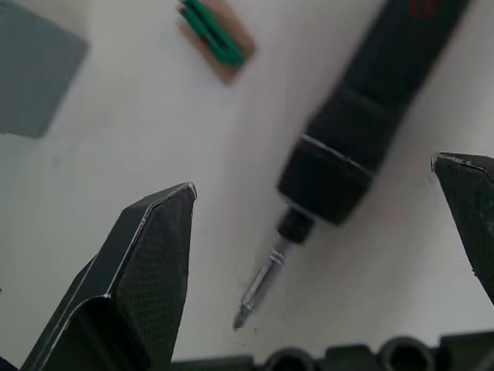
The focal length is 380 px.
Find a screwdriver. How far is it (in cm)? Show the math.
Pixel: (338, 154)
Opposite edges: (328, 99), (391, 137)
Size in the image = sqrt((391 - 328)**2 + (137 - 99)**2) = 74 px
Real size ~ 3.1 cm
Depth = focal length * real size / size in the image = 380 * 3.1 / 74 = 15.9 cm
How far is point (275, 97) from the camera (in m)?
0.194
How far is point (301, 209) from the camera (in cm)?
16.1
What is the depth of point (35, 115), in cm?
21.8
